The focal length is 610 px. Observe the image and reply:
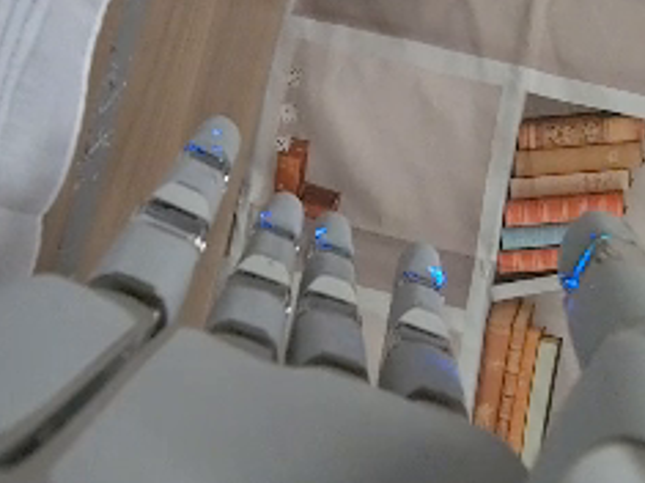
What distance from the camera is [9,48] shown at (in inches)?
6.11

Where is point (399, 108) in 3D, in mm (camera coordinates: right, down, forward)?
(62, -99, 480)

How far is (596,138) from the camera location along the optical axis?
18.79 inches

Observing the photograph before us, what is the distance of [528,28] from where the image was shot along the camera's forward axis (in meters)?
0.48

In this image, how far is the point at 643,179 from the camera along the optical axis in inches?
18.76

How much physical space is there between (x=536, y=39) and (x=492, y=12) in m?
0.04

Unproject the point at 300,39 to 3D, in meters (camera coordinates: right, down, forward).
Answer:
(-0.017, -0.150, 0.482)

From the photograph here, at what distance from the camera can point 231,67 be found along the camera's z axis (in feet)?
1.24

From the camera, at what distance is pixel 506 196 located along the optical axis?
1.569 feet

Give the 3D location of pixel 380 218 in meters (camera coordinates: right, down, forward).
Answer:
(0.047, -0.018, 0.479)

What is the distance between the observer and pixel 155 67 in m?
0.26

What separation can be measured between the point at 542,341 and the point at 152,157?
33.6cm

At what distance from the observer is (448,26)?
480 millimetres

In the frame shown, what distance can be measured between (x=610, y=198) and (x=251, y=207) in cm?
28.7

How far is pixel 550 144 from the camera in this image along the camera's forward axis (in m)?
0.48

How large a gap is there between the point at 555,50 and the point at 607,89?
0.05 meters
